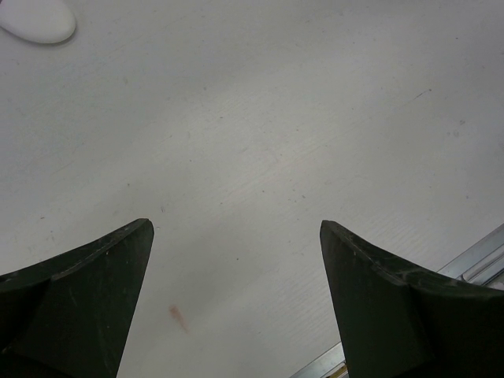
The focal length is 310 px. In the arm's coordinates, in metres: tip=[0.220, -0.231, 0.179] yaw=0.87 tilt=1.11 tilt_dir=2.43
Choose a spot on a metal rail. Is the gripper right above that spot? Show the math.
Metal rail: at (480, 260)
Spot straight below the gripper: (239, 244)
Error right in the image ≈ 0.240 m
Error up in the image ≈ -0.015 m
Image right, in the arm's axes = (cos(yaw), sin(yaw)) = (cos(0.87), sin(0.87)) = (0.645, 0.764)
Image up, in the arm's axes = (-sin(yaw), cos(yaw)) = (-0.764, 0.645)
Move = error right × image right + error up × image up = 0.240 × (0.645, 0.764) + (-0.015) × (-0.764, 0.645) = (0.166, 0.174) m
New position = tip + move = (0.220, -0.231) + (0.166, 0.174) = (0.386, -0.057) m
Distance to move = √(0.166² + 0.174²) = 0.240 m
Lined up (within 0.02 m)? 0.240 ≥ 0.02, so no
